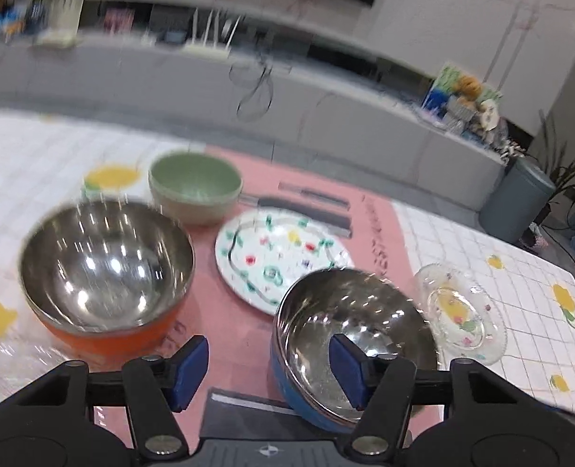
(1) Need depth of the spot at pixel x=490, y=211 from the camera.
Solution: About 148.4 cm from the camera.
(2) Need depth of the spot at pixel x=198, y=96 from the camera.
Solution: About 130.5 cm from the camera.
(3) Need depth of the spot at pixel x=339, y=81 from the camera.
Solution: About 142.5 cm from the camera.
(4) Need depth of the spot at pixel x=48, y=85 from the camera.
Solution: About 122.0 cm from the camera.
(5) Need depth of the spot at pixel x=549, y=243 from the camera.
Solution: About 172.2 cm from the camera.
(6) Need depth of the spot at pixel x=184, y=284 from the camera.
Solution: About 21.6 cm from the camera.
